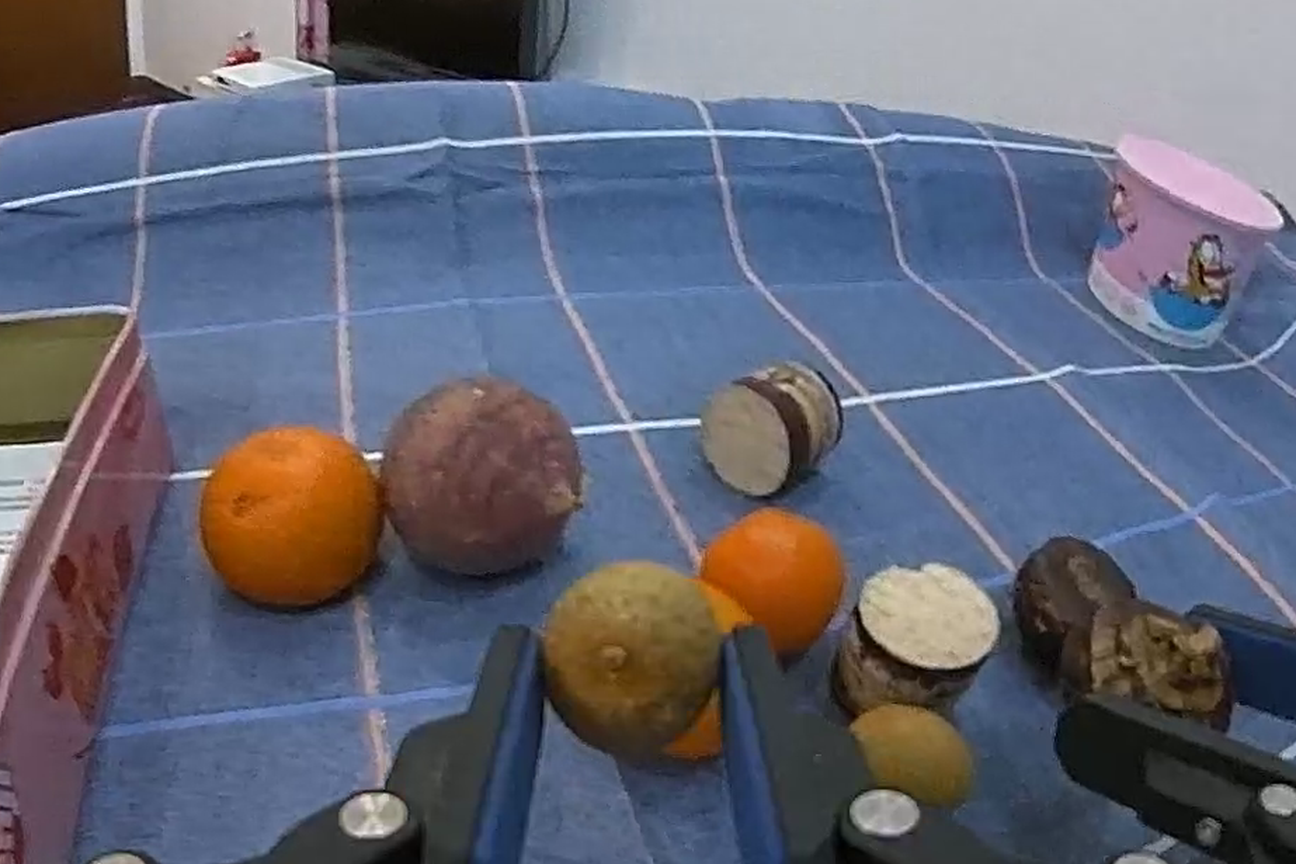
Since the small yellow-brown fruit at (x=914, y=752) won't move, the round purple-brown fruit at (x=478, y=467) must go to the right in the image to meet it.
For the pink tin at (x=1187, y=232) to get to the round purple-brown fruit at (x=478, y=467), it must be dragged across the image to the left.
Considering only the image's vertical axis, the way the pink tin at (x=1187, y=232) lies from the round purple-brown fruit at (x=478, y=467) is up.
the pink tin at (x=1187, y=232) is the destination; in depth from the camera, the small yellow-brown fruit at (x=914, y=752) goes farther
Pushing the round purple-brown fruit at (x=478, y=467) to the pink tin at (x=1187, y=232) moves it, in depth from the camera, farther
